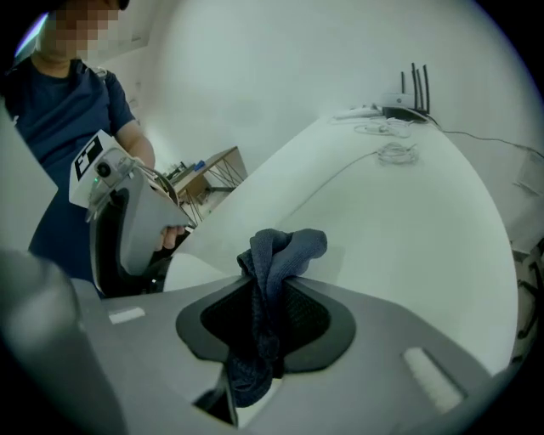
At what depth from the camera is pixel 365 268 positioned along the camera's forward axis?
4.52 inches

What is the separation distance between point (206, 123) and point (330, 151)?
1.543 m

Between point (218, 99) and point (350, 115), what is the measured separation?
1.153 m

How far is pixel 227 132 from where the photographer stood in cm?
116.9

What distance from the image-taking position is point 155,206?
0.093 metres

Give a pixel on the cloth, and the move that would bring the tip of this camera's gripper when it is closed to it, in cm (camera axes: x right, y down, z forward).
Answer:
(286, 246), offset (2.0, -2.4, 0.2)

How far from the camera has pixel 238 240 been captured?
224 mm

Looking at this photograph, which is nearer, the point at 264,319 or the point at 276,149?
the point at 264,319

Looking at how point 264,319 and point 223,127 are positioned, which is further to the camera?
point 223,127

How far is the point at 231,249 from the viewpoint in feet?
0.706

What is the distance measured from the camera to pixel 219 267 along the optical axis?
0.643ft

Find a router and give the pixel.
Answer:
(404, 106)

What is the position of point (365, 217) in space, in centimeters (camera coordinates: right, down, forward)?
(13.0, 0.5, 15.4)

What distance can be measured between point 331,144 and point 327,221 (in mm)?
300

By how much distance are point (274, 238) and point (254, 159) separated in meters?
1.299

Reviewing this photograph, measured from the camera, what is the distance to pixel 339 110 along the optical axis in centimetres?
58.4

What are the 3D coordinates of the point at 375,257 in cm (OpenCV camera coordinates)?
(11.7, 5.0, 11.6)

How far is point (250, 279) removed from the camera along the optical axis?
0.293 ft

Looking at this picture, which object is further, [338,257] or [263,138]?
[263,138]
